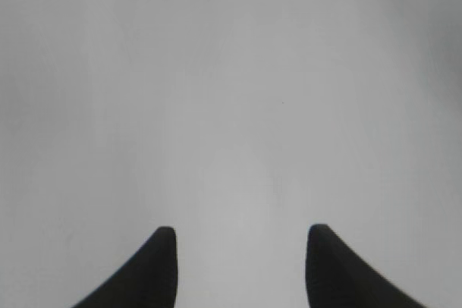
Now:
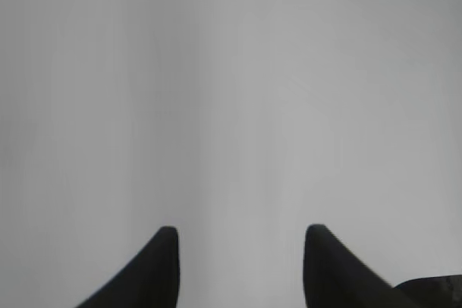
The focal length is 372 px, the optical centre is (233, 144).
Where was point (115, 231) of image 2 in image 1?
out of view
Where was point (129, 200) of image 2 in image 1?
out of view
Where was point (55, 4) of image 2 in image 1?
out of view
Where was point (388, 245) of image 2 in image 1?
out of view
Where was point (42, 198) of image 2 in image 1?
out of view
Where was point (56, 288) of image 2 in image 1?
out of view
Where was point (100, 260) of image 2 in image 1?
out of view
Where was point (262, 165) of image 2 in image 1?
out of view
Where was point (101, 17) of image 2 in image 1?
out of view
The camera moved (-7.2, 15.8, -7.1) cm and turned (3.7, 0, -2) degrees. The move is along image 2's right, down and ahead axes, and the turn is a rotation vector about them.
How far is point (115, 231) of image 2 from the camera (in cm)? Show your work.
Match in image 1: out of view, so can't triangulate
Depth ≈ 36.2 cm
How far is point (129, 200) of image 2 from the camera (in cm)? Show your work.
Match in image 1: out of view, so can't triangulate
Depth ≈ 36.3 cm
